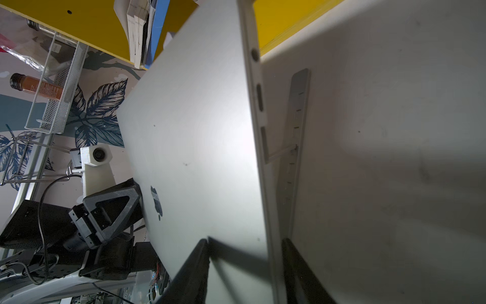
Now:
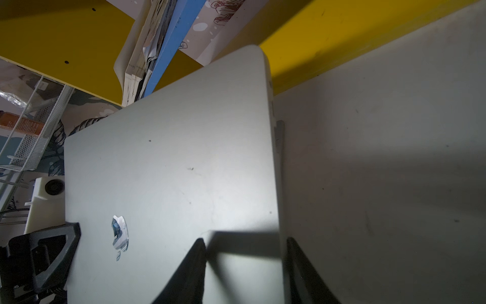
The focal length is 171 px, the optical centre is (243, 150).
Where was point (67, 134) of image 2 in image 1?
[87, 100]
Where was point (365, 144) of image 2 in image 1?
[425, 66]
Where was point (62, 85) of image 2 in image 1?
[74, 47]
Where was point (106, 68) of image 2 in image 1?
[110, 19]
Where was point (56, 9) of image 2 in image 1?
out of view
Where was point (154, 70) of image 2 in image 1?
[157, 7]
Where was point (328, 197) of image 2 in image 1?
[363, 140]
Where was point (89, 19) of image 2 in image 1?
out of view
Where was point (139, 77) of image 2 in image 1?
[142, 20]
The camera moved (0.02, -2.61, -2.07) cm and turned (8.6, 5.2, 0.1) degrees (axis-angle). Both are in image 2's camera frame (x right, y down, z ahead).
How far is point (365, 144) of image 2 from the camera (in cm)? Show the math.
Match in image 1: (425, 66)
Lens distortion: small, but non-square pixels can throw off triangulation
Depth by eye ≈ 14.0 cm
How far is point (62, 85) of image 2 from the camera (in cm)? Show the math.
Match in image 1: (74, 47)
Lens distortion: small, but non-square pixels can throw off triangulation
Depth by eye ≈ 53.3 cm
